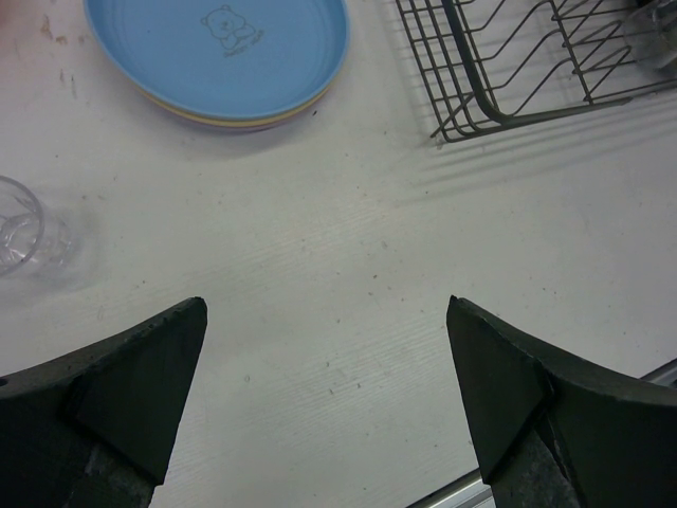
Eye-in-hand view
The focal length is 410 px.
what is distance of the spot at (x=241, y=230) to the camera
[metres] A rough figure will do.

0.34 metres or so.

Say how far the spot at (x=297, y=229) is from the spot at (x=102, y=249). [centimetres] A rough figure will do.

About 15 centimetres, straight-line.

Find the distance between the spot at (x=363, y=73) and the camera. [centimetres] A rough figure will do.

The camera is 38 centimetres from the spot at (x=363, y=73).

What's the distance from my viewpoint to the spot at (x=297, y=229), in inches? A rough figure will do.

14 inches.

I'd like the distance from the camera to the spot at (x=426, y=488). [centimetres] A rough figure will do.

The depth is 35 centimetres.

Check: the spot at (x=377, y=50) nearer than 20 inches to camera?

yes

